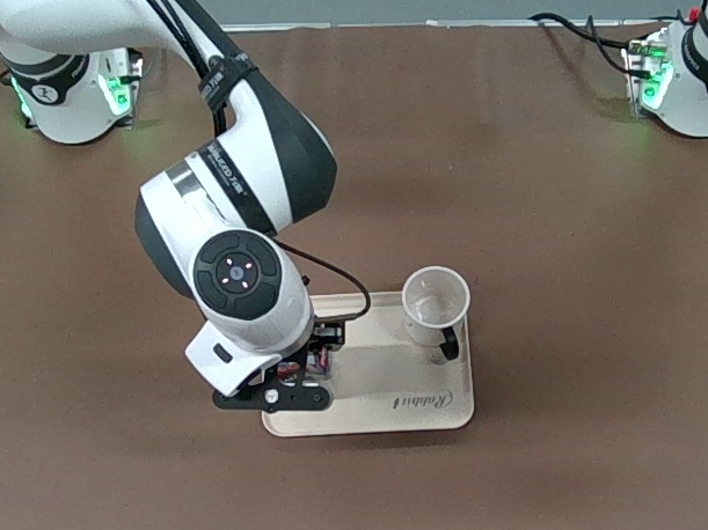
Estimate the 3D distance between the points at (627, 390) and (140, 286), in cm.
75.4
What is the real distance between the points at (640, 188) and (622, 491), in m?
0.501
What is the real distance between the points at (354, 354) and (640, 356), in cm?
42.4
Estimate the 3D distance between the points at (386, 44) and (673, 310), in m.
0.673
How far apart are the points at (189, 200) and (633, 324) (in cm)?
75.5
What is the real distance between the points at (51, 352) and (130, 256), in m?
0.192
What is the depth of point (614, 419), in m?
1.099
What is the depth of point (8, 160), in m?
1.279
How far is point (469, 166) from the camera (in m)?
1.248
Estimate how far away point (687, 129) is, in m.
1.246
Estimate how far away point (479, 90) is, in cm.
129.4
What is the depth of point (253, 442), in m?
1.098
